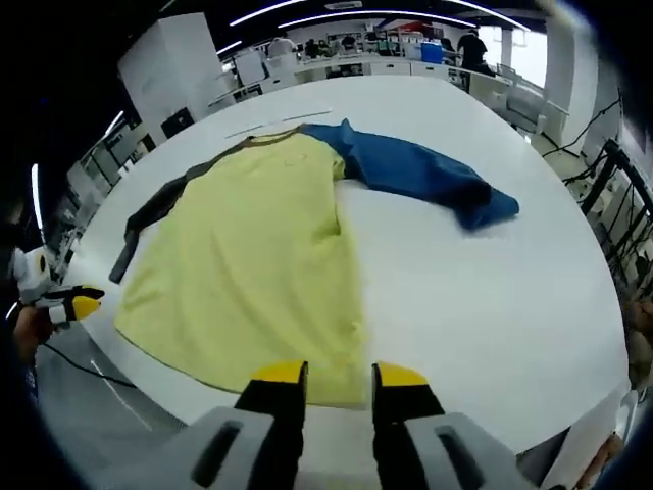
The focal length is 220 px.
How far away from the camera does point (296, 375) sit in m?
0.091

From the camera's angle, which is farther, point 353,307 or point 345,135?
point 345,135

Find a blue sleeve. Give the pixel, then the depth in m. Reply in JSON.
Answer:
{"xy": [429, 179], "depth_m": 0.216}

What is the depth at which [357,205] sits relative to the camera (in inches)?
8.42

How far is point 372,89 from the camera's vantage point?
1.669 feet

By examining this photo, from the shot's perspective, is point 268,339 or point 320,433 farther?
point 268,339

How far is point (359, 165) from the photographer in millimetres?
228

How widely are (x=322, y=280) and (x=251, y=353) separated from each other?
0.082m

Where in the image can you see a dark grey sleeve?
(153, 209)

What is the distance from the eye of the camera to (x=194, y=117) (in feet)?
5.353

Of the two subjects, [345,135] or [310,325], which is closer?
[310,325]

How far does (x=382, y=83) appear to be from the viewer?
562 millimetres

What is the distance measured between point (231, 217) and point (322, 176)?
0.403ft

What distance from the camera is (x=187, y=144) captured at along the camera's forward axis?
23.02 inches

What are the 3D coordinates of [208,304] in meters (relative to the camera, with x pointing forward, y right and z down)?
(0.176, -0.121, 0.040)

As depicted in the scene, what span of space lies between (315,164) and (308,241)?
126 mm

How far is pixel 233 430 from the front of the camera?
0.049 m

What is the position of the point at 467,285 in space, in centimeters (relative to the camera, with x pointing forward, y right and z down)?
(14.9, 10.6, 1.8)

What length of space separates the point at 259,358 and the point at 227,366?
33 mm
